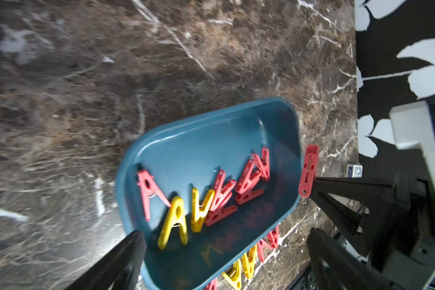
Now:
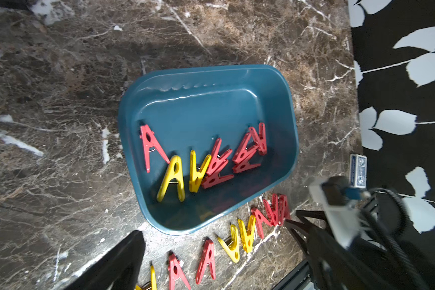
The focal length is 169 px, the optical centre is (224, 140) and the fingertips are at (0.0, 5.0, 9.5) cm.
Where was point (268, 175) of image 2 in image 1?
[273, 206]
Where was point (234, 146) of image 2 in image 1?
[236, 175]
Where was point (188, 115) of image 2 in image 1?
[189, 150]
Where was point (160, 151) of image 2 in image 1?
[160, 195]
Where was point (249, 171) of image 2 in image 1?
[253, 200]
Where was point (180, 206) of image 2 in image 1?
[182, 250]
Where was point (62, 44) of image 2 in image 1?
[41, 87]
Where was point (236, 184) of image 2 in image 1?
[239, 217]
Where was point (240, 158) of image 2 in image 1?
[243, 189]
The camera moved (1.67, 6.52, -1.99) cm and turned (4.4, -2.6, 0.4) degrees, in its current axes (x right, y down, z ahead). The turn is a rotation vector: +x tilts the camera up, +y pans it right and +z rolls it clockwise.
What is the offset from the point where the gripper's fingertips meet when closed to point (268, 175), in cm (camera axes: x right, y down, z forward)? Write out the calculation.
Same point in image 1: (273, 206)
Lens distortion: small
Without the rotation = (273, 206) rotated by (-4.4, 2.6, -0.4) degrees = (284, 222)
Shift in y = 222 - 175 = 47 px
Pixels from centre = 222 - 140 = 82 px
Depth = (focal length * move down - pixels from centre * move ahead) / shift = (169 * 6.52 - 82 * (-1.99)) / 47 = (1101.88 - (-163.18)) / 47 = 1265.06 / 47 = 26.9 cm
Right of the camera ≈ 7.1 cm
Down from the camera ≈ 5.2 cm
Offset = (right, down, depth) - fingertips = (7.1, 5.2, 26.9) - (0.0, 5.0, 9.5) = (7.1, 0.2, 17.4) cm
Would the fingertips close on that exact spot? no
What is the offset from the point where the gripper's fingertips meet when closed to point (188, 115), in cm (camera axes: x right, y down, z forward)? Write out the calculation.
Same point in image 1: (189, 150)
Lens distortion: small
Without the rotation = (189, 150) rotated by (-4.4, 2.6, -0.4) degrees = (197, 163)
Shift in y = 163 - 115 = 48 px
Pixels from centre = 163 - 140 = 23 px
Depth = (focal length * move down - pixels from centre * move ahead) / shift = (169 * 6.52 - 23 * (-1.99)) / 48 = (1101.88 - (-45.77)) / 48 = 1147.65 / 48 = 23.9 cm
Right of the camera ≈ -5.0 cm
Down from the camera ≈ -3.4 cm
Offset = (right, down, depth) - fingertips = (-5.0, -3.4, 23.9) - (0.0, 5.0, 9.5) = (-5.0, -8.4, 14.4) cm
Would the fingertips close on that exact spot? no
